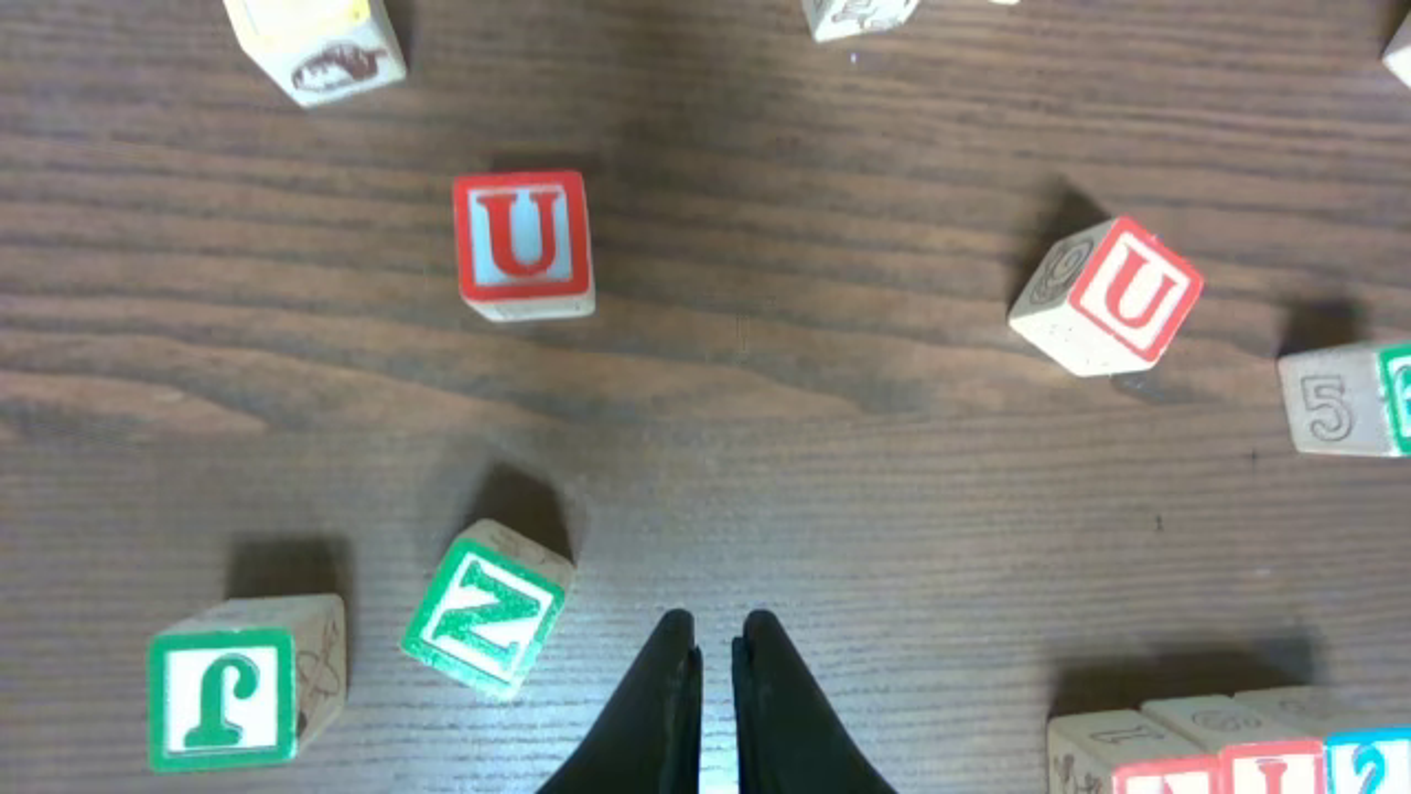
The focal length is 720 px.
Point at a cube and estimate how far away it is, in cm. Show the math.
Pixel: (497, 594)
Endpoints: (435, 579), (546, 637)
Apparent size = sqrt((546 - 435)**2 + (637 - 579)**2) = 125 px
Physical size ~ 2.9 cm
Distance = focal length * physical size / apparent size = 720 * 2.9 / 125 = 16.7 cm
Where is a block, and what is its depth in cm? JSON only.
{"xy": [248, 662], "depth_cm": 15.6}
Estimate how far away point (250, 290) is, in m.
0.188
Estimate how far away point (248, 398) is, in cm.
18.7
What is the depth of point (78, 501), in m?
0.181
